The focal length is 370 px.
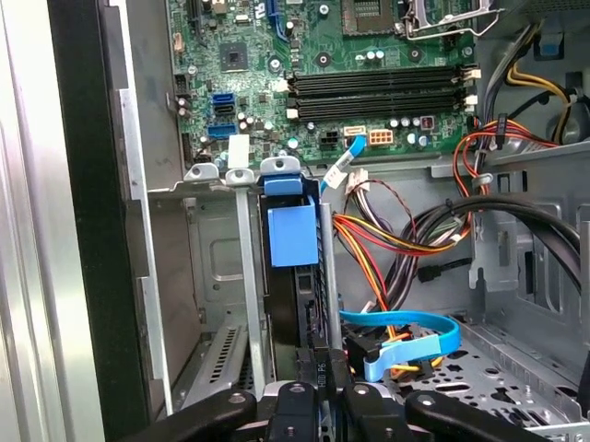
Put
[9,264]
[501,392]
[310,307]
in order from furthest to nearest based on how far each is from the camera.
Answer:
[9,264], [501,392], [310,307]

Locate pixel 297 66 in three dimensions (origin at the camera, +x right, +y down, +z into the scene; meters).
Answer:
(0.002, -0.129, 0.293)

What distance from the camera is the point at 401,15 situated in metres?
0.29

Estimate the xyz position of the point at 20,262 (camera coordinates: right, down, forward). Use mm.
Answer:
(-239, 32, 313)

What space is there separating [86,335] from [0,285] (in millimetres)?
85

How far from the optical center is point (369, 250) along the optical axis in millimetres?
309

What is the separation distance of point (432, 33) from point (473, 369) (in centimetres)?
25.7

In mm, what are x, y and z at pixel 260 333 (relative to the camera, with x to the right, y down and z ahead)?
(-16, 50, 169)

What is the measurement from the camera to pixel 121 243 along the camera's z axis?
0.14m

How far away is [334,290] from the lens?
0.572 feet

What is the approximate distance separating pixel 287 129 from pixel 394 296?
15.4cm

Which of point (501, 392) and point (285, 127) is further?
point (285, 127)

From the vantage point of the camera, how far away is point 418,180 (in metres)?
0.32

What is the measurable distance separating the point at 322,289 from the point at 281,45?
0.21 metres

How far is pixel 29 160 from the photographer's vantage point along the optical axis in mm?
308

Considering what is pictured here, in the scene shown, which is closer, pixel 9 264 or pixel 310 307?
pixel 310 307

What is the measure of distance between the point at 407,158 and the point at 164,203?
0.20 m

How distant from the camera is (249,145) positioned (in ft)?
0.97

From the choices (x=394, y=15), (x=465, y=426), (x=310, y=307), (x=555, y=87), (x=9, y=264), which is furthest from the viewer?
(x=9, y=264)

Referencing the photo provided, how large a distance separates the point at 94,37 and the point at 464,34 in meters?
0.28

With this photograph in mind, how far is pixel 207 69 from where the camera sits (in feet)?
0.95

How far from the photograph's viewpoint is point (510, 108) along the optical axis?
31.3cm
